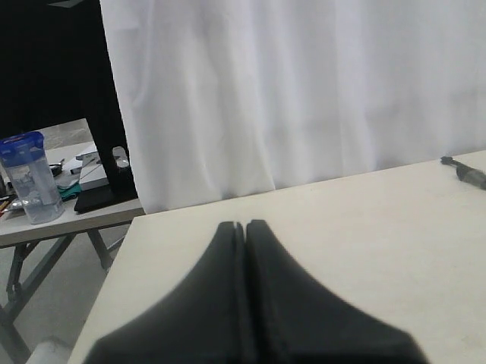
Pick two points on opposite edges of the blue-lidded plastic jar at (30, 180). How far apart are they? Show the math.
True size ≈ 18.4 cm
Edges: (18, 136), (42, 222)
Size in pixels = √((42 - 18)² + (222 - 136)²) = 89 px
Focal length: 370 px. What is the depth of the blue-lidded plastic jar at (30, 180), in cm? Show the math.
Depth = focal length × true size / size in pixels = 370 × 18.4 / 89 = 76.5 cm
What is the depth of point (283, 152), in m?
0.711
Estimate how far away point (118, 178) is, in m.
0.795
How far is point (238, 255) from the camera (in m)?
0.093
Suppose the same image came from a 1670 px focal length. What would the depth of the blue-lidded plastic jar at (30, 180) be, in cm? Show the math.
Depth = focal length × true size / size in pixels = 1670 × 18.4 / 89 = 345.3 cm
